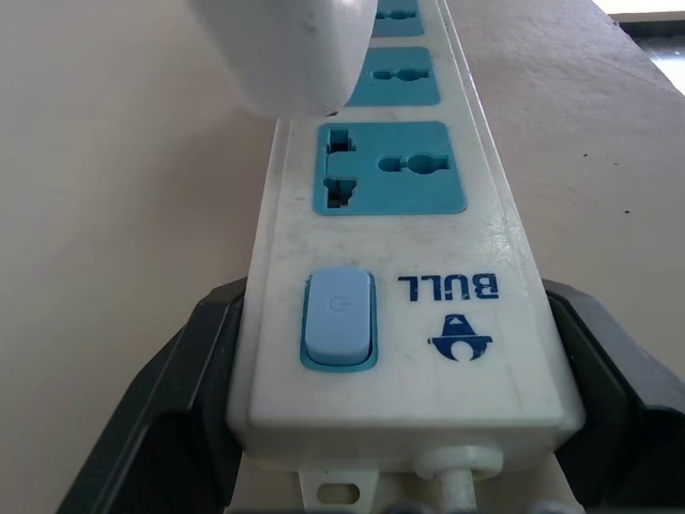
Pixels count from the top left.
> Give the light blue switch's coordinates in the camera frame, in inches, with axes x right, y down, z forward.
(0.0, 0.4, 2.8)
> position of the charger wrt camera, x right, y down, z forward, units inches?
(-0.4, -1.4, 2.7)
